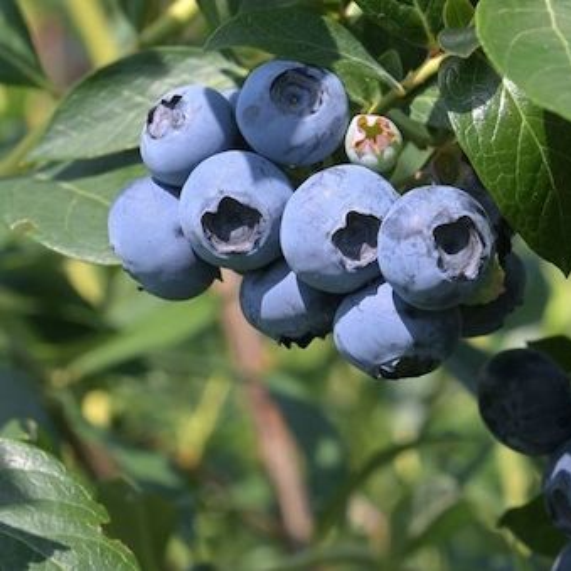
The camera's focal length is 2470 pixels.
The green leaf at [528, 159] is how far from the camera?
322 millimetres
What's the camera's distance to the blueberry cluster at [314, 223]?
312 millimetres
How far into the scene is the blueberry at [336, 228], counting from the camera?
312 millimetres
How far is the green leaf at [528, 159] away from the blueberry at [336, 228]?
28 millimetres
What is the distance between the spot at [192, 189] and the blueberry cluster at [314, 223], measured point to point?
20 millimetres
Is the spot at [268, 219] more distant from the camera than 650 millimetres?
no
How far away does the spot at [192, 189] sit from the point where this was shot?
322 millimetres
